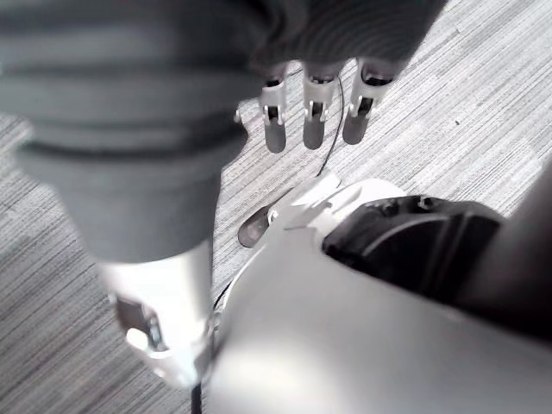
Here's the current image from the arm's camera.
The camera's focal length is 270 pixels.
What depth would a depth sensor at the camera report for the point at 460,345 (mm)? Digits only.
65
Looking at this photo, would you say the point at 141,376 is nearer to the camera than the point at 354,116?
No
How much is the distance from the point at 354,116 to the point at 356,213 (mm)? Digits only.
53
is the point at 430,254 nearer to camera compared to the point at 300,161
Yes
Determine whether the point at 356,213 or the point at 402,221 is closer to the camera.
point at 402,221
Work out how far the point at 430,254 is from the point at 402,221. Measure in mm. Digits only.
18
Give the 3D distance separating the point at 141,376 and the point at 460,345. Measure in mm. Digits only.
647
